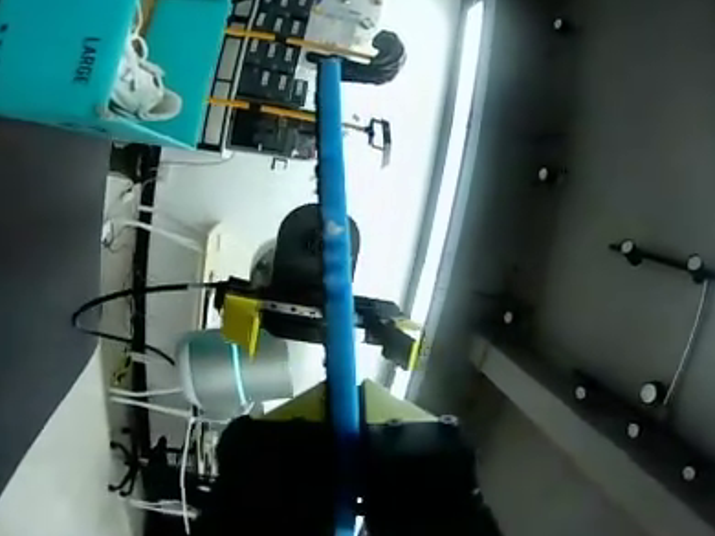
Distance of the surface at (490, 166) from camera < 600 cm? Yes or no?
yes

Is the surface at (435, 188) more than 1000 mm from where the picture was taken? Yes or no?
yes

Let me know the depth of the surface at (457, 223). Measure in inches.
Around 122.2 in.

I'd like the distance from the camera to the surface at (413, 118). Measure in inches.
I'd say 126.2 in.

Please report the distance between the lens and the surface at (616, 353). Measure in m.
Maybe 2.198 m.

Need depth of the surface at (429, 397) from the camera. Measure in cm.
Depth: 363.7 cm.

